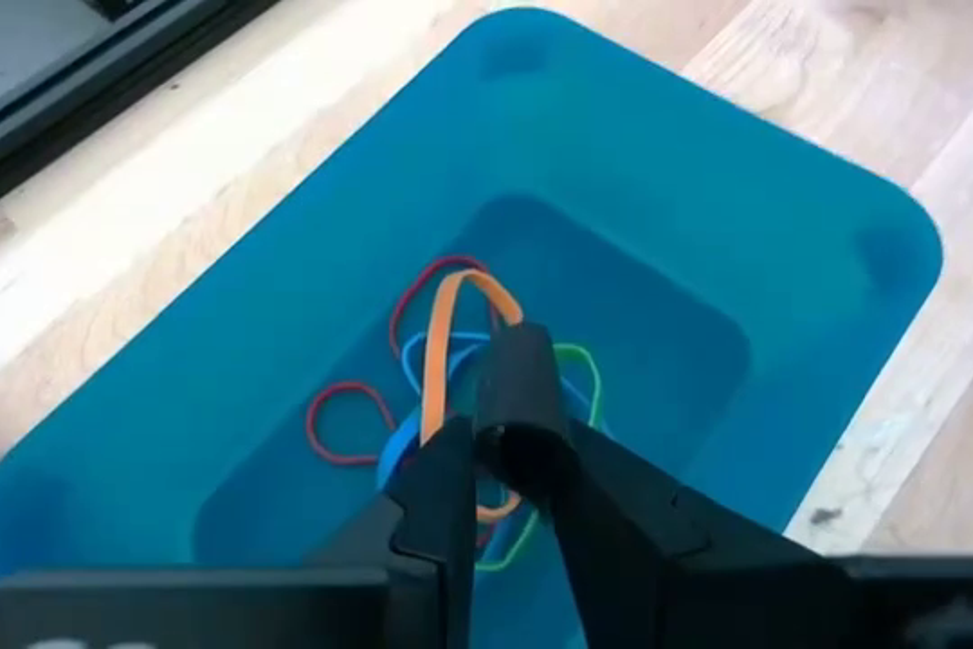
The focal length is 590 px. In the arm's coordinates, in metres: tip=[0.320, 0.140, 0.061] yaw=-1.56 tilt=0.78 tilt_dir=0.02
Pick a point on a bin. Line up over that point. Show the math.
Bin: at (773, 253)
Where the gripper would land: (505, 432)
Error right in the image ~ 0.080 m
Error up in the image ~ 0.059 m
Image right, in the arm's axes = (cos(yaw), sin(yaw)) = (cos(-1.56), sin(-1.56)) = (0.011, -1.000)
Image up, in the arm's axes = (-sin(yaw), cos(yaw)) = (1.000, 0.011)
Move = error right * image right + error up * image up = 0.080 * (0.011, -1.000) + 0.059 * (1.000, 0.011) = (0.060, -0.079) m
New position = tip + move = (0.320, 0.140) + (0.060, -0.079) = (0.380, 0.061) m
Distance to move = sqrt(0.060**2 + (-0.079)**2) = 0.099 m
Lined up before moving (within 0.02 m)? 0.099 >= 0.02, so no
